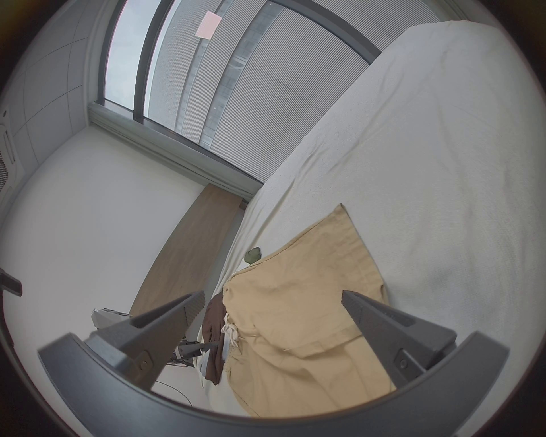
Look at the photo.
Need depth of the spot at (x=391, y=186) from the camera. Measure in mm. 193
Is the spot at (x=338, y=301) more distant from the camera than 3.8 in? yes
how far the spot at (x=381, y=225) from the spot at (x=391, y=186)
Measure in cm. 6.9
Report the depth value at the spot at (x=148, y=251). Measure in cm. 89.9
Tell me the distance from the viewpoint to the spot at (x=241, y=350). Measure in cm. 31.5
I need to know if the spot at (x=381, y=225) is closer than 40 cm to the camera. yes
